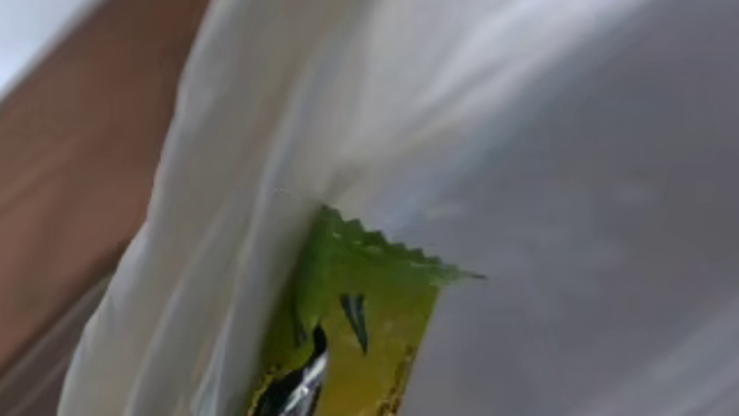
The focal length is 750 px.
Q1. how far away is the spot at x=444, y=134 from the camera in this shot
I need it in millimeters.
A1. approx. 338 mm

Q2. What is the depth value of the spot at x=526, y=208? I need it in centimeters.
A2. approx. 32.7 cm

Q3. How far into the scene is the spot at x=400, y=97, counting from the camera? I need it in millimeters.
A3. approx. 342 mm

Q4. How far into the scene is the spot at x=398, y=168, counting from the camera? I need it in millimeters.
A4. approx. 339 mm

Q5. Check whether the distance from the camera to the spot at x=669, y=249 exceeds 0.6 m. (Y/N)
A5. N

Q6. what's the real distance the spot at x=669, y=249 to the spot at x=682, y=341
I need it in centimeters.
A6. approx. 3.5 cm

